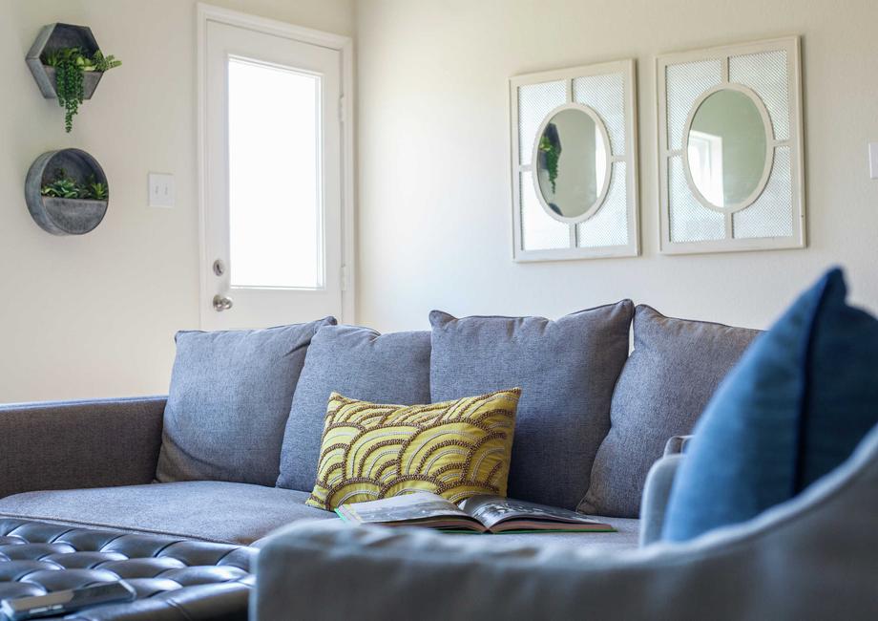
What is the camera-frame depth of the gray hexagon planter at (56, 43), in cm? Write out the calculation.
Edges: (31, 73), (103, 73)
Physical size across the line of sight ≈ 25.9 cm
Apparent size = 103 − 31 = 72 px
Focal length ≈ 1030 px
Distance = focal length × physical size ÷ apparent size = 1030 × 25.9 ÷ 72 = 370.5 cm
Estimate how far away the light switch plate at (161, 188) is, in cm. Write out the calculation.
Edges: (161, 173), (161, 208)
Physical size across the line of sight ≈ 14.0 cm
Apparent size = 208 − 173 = 35 px
Distance = focal length × physical size ÷ apparent size = 1030 × 14.0 ÷ 35 = 412.0 cm
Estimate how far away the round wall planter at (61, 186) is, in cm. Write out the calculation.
Edges: (66, 148), (66, 235)
Physical size across the line of sight ≈ 31.3 cm
Apparent size = 235 − 148 = 87 px
Distance = focal length × physical size ÷ apparent size = 1030 × 31.3 ÷ 87 = 370.6 cm
